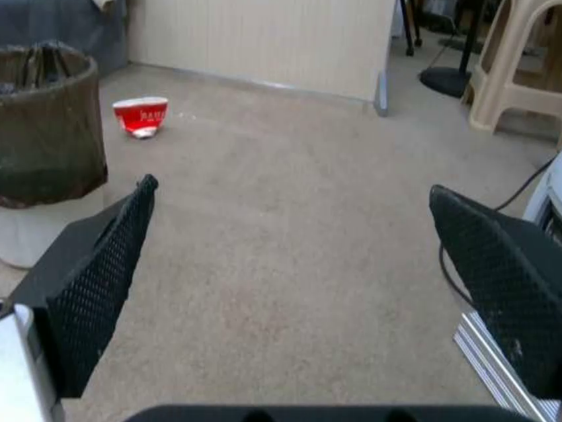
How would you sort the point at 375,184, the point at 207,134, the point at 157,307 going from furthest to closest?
the point at 207,134, the point at 375,184, the point at 157,307

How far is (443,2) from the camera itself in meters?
3.477

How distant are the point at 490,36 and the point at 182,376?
166.1 cm

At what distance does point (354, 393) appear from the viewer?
1.553 ft

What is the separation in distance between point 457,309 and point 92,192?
69.8cm

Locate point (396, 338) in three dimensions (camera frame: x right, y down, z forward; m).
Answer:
(0.192, 0.160, 0.548)

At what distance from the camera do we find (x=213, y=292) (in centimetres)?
58.1

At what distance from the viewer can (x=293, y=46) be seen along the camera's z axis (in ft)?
4.699

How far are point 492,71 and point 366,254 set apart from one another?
101.9 centimetres

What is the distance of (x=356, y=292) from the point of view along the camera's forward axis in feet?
2.023

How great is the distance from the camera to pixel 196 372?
468mm

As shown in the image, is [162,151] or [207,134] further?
[207,134]

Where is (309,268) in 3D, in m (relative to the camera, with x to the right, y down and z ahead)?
(0.055, 0.086, 0.649)

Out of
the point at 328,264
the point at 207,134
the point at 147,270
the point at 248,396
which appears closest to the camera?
the point at 248,396

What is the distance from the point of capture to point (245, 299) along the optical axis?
0.576m

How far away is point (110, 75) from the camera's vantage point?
1409mm

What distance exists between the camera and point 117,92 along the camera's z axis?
4.125 feet

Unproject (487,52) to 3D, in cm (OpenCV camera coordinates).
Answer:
(93.9, -54.1, 147.7)

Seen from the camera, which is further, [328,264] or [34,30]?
[34,30]

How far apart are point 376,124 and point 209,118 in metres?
0.643

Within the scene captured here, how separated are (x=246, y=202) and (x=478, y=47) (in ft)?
9.455

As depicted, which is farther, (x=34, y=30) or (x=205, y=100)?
(x=205, y=100)

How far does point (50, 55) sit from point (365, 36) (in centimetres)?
116.3
